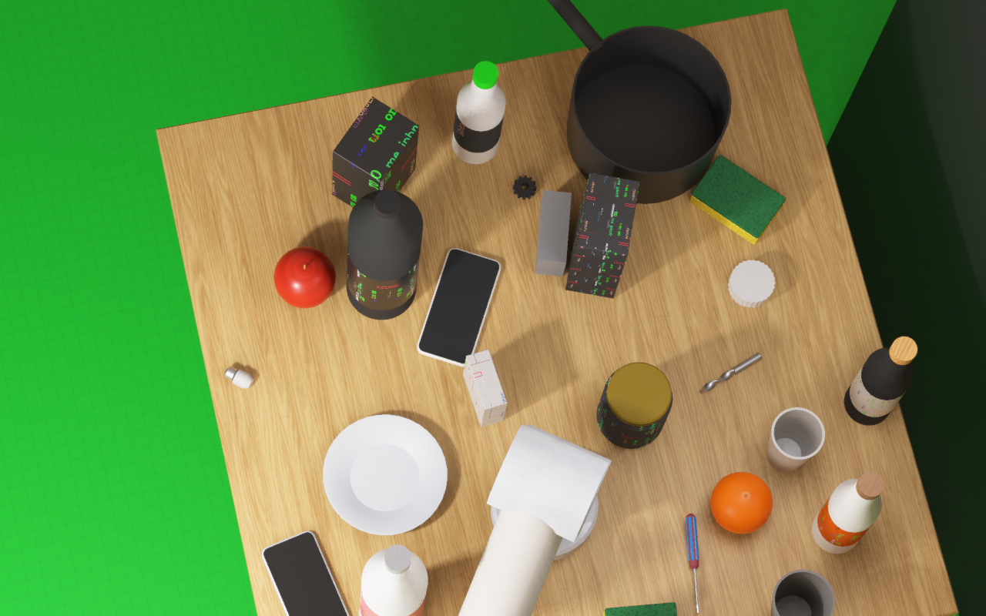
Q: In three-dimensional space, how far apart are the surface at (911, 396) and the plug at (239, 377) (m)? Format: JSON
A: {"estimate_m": 1.1}
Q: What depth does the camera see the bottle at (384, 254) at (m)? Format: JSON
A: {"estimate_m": 3.3}
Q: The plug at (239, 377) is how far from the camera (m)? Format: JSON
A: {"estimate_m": 3.4}
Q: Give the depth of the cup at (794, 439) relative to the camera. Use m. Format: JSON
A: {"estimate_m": 3.5}
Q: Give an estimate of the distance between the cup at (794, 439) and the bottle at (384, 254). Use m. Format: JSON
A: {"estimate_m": 0.6}
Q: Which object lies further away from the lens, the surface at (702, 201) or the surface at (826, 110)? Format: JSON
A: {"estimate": "surface at (826, 110)"}
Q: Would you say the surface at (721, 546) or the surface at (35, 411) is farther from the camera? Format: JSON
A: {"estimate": "surface at (35, 411)"}
